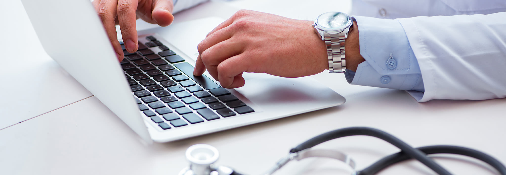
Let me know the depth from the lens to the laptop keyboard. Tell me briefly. Estimated at 0.554 m.
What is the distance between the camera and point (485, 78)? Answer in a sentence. I'd estimate 0.542 m.
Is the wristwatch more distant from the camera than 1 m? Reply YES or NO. NO
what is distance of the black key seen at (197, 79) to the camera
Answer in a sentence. It's roughly 0.583 m from the lens.
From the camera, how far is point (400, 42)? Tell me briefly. Somewhere near 0.557 m.
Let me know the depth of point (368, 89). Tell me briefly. Close to 0.582 m.
